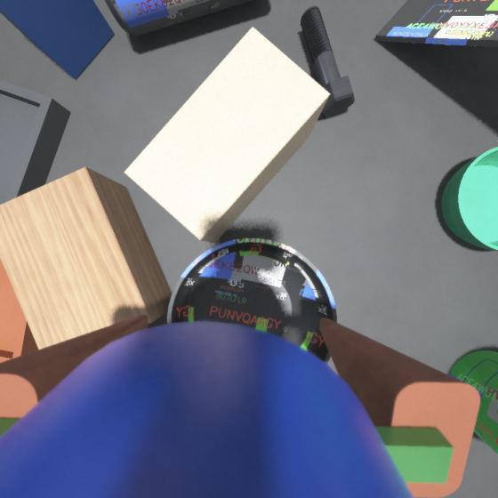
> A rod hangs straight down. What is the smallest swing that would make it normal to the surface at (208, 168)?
roughly 0°
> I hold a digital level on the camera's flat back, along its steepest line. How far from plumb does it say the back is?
roughly 89°
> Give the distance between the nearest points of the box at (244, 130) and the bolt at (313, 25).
roughly 0.015 m
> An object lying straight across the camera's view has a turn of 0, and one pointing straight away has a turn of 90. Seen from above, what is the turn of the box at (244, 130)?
roughly 48°
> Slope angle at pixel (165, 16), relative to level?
roughly 73°
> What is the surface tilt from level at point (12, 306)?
roughly 0°
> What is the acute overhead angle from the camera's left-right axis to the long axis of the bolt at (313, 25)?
roughly 73°
